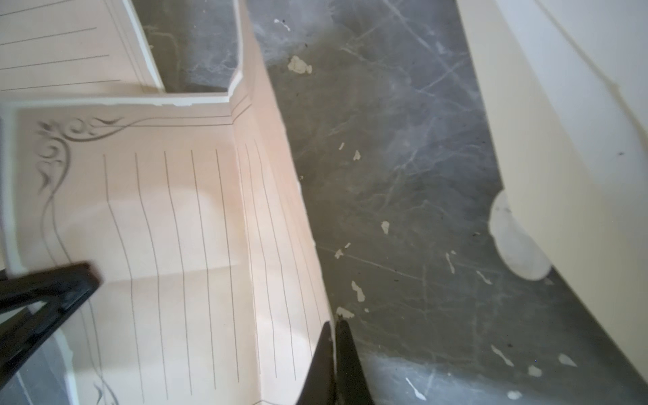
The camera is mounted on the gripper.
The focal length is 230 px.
Prompt: Estimate the camera's range to the surface at x=255, y=333. Use mm. A rough figure will do.
Response: In this image, the depth of the surface at x=255, y=333 is roughly 128 mm.

Prompt: Tell me the distance between the camera and the paper at x=182, y=217. Use mm. A rough figure will do.
Response: In camera coordinates, the paper at x=182, y=217 has a depth of 121 mm.

Prompt: What distance separates the surface at x=356, y=263 from the camera, in mm? A rough figure will do.
Response: The surface at x=356, y=263 sits 122 mm from the camera.

Prompt: How far away does the surface at x=200, y=230 sit from the point where this was shot, in mm? A rough figure will do.
Response: In camera coordinates, the surface at x=200, y=230 has a depth of 123 mm.

Prompt: depth of the surface at x=447, y=258
Use mm. A rough figure will do.
Response: The depth of the surface at x=447, y=258 is 110 mm.

Prompt: please estimate depth for the surface at x=330, y=203
Use mm. A rough figure will do.
Response: The distance from the camera to the surface at x=330, y=203 is 125 mm.

